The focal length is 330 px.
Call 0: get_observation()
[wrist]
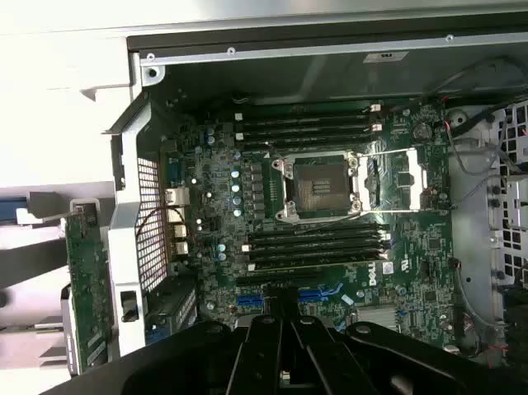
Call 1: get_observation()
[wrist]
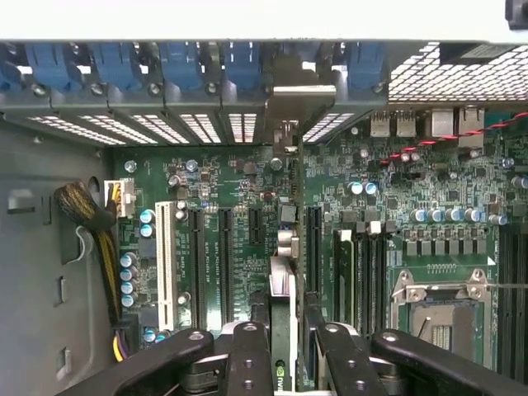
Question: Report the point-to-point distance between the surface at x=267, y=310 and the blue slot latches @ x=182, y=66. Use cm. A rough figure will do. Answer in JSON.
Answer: {"result_cm": 10}

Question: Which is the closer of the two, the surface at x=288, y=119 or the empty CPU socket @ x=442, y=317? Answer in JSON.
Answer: {"result": "surface at x=288, y=119"}

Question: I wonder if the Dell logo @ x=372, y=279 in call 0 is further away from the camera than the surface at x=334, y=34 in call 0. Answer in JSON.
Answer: {"result": true}

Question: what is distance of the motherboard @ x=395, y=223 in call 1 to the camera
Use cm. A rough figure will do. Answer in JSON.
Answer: {"result_cm": 23}

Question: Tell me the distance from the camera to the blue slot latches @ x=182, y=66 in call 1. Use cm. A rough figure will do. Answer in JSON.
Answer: {"result_cm": 10}

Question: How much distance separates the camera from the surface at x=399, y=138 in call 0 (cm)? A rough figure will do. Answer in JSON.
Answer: {"result_cm": 35}

